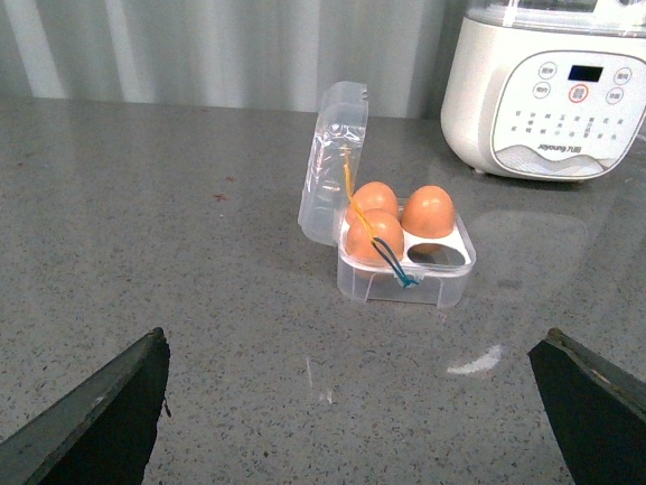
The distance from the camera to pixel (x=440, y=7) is 66 centimetres.
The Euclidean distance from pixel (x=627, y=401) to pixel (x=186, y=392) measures 22 centimetres.
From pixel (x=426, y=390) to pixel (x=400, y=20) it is 59 centimetres.
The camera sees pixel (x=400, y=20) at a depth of 68 centimetres.
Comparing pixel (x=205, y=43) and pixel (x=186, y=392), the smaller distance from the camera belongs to pixel (x=186, y=392).
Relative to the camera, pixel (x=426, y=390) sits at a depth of 26 centimetres.
